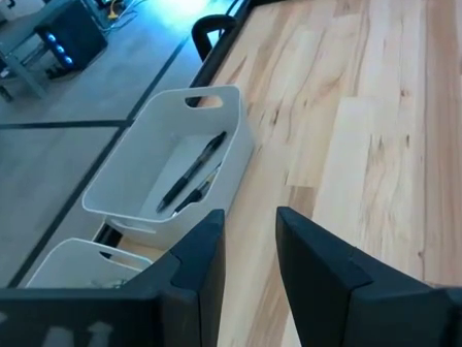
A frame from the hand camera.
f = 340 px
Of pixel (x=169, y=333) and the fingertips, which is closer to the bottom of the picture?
pixel (x=169, y=333)
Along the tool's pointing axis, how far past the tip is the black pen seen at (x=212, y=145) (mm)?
about 344 millimeters
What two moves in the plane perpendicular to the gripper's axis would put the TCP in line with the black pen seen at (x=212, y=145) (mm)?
18 millimeters to the left, then 76 millimeters down
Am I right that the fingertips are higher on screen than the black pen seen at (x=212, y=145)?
no
